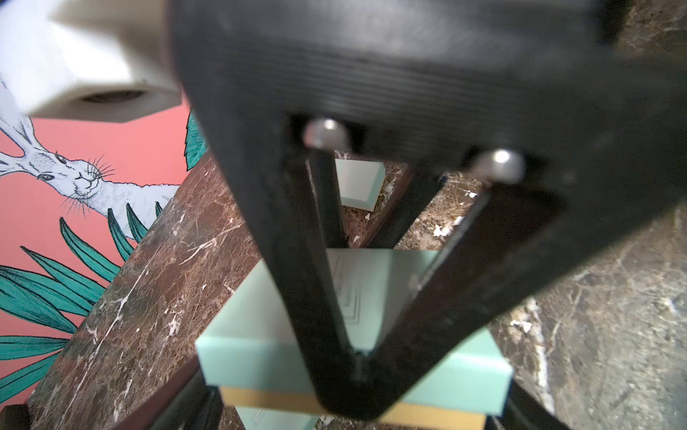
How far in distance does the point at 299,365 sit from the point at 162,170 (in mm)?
614

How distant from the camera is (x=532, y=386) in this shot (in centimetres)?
16.9

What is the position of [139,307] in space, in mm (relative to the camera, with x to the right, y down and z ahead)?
(-330, 155, 402)

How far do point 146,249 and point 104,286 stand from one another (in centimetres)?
12.6

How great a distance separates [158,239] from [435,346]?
0.566 meters

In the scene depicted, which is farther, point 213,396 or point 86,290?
point 86,290

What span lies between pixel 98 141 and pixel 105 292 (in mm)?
271

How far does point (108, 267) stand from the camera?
19.44 inches

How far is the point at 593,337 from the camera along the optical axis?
16.6 cm

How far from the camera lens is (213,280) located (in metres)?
0.355

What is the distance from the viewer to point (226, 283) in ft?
1.119

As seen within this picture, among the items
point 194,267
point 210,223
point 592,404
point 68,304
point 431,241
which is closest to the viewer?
point 592,404

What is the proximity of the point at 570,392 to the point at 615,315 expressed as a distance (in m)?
0.059

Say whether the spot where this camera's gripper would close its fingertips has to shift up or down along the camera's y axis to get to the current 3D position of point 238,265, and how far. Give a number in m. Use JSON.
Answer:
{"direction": "down", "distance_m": 0.026}

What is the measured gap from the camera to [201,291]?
1.167 feet

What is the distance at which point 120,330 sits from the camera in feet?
1.304

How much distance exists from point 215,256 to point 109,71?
0.357 m

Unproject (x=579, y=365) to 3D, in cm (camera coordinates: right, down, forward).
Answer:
(16.4, 10.0, 16.3)

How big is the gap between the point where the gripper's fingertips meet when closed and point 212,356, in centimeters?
4.8

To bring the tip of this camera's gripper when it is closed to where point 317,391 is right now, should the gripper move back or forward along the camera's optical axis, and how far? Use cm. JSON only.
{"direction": "back", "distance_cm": 4.0}

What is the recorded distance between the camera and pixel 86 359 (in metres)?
0.404

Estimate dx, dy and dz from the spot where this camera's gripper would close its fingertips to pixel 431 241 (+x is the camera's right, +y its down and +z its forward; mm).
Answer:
(95, -20, 148)

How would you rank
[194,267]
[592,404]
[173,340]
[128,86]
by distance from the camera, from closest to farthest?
[128,86] → [592,404] → [173,340] → [194,267]

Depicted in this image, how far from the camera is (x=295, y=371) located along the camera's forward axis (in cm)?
6.1

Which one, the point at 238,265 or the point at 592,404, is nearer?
the point at 592,404

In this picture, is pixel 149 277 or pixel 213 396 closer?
pixel 213 396

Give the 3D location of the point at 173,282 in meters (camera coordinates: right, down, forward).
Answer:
(-0.268, 0.113, 0.393)
